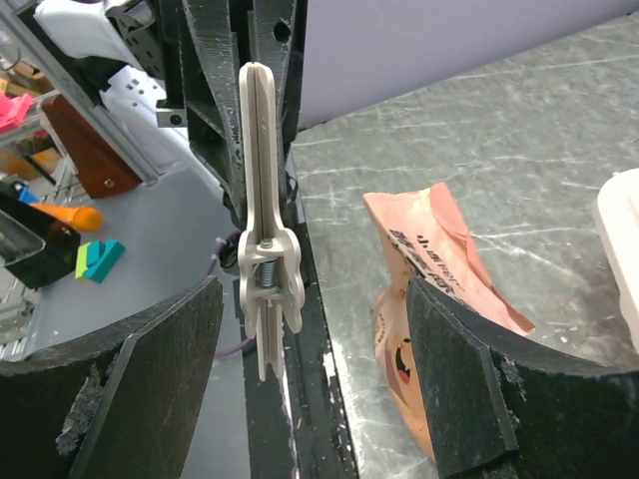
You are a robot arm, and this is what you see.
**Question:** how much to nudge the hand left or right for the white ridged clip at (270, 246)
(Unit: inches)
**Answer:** 0.6 inches left to line up with the white ridged clip at (270, 246).

